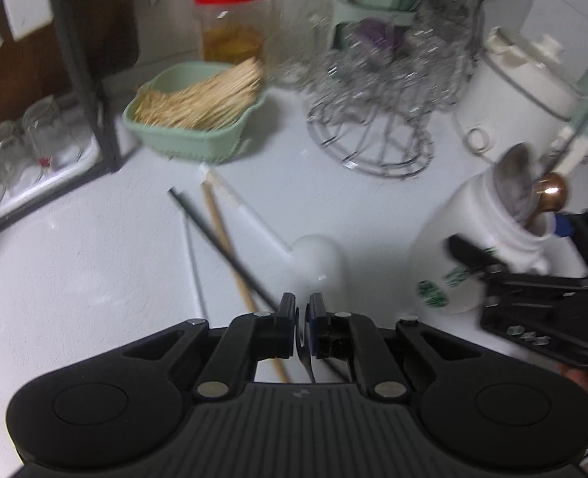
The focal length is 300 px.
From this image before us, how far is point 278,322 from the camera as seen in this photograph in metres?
0.107

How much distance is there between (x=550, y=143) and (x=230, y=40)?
0.472m

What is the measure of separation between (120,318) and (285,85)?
37.0 centimetres

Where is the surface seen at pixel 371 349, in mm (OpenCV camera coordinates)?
(21, 31, 79)

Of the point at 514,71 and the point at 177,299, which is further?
the point at 514,71

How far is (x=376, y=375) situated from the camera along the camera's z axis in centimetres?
6.5

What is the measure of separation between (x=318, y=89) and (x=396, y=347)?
303 millimetres

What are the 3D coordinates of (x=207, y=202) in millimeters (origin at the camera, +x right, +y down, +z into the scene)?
(-84, -35, 282)

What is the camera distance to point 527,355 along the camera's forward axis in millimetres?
230

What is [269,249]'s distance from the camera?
267mm

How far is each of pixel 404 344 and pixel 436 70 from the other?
1.271 feet

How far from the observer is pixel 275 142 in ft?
1.122

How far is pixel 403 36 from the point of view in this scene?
0.284 m

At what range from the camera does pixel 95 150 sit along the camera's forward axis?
0.902 ft

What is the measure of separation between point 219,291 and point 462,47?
452 mm

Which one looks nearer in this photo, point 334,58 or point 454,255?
point 454,255

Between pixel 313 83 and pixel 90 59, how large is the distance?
0.264m

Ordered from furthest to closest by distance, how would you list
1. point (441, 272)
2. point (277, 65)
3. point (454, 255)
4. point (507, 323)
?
point (277, 65) → point (441, 272) → point (454, 255) → point (507, 323)

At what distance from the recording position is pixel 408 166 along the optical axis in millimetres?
349

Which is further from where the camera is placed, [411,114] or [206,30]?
[411,114]

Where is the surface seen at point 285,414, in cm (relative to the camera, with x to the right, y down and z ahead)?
(-0.2, 3.5, 5.3)

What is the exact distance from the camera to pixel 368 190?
0.322m

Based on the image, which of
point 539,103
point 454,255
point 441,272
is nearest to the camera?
point 454,255
